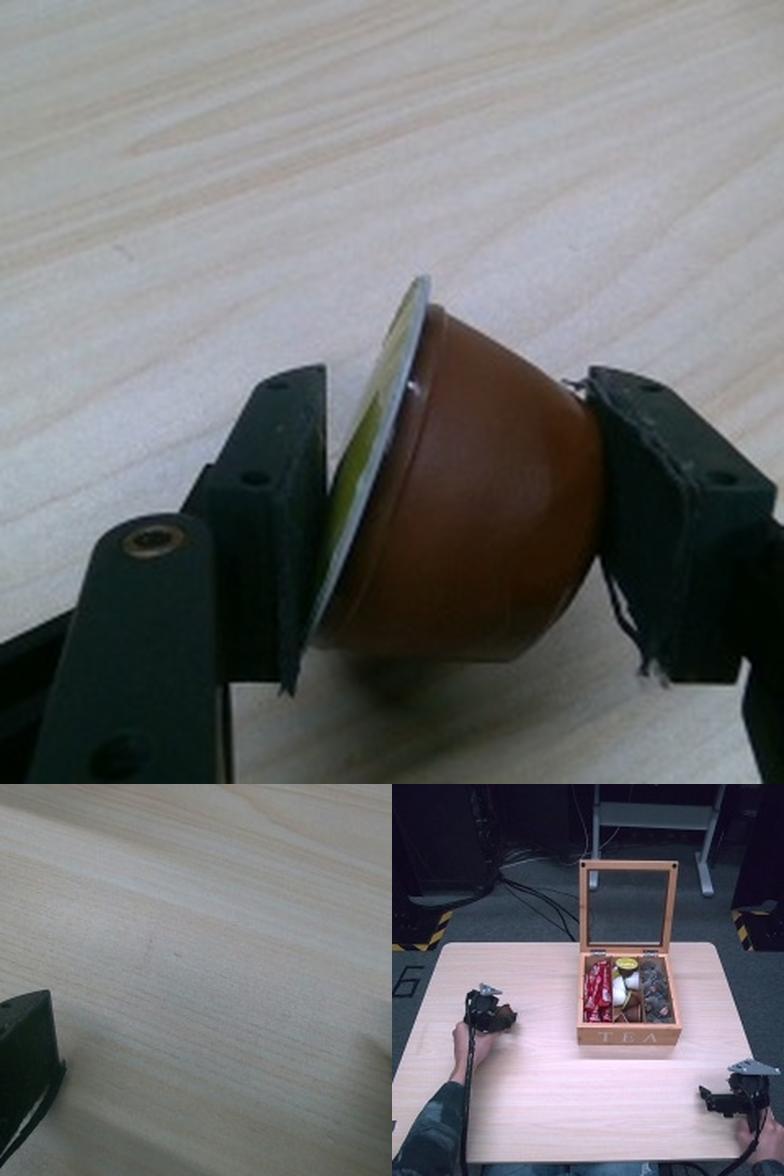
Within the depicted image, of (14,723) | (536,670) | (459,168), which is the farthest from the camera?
(459,168)

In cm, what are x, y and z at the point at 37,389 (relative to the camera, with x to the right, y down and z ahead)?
(-6.5, 0.0, 13.0)

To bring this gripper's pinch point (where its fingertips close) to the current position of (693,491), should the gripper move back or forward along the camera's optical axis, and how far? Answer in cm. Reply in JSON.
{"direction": "back", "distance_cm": 4.2}

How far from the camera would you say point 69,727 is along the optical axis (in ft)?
0.16

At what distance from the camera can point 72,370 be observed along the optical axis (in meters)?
0.13

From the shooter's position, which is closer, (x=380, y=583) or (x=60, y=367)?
(x=380, y=583)

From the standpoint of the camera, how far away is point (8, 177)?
0.494 ft

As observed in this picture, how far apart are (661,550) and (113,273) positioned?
11.4 centimetres

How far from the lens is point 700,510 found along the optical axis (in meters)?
0.07

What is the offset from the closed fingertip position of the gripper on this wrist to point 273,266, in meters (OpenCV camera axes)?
(-0.034, -0.033, 0.029)

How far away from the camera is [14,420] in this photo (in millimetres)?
127

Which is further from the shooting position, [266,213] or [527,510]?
[266,213]

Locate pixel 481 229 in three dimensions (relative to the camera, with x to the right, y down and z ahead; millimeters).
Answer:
(19, -33, 147)

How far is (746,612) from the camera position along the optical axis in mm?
74

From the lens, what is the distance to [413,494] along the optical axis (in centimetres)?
7.6

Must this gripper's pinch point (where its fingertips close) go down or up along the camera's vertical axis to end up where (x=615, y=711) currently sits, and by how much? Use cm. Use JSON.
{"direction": "down", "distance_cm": 4.1}

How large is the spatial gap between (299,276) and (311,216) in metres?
0.01

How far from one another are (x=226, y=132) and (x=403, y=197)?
43mm

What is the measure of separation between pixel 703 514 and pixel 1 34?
18.7cm

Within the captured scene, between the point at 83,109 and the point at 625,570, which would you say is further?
the point at 83,109

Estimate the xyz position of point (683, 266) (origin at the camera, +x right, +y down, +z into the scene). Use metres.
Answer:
(0.059, -0.026, 0.143)

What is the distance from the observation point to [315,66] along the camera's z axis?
166 mm

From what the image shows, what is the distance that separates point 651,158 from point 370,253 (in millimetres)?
67

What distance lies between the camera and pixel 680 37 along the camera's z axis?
173 millimetres

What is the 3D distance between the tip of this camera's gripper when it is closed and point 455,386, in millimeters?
34

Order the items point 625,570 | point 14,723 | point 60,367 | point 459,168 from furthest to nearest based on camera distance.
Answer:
1. point 459,168
2. point 60,367
3. point 625,570
4. point 14,723
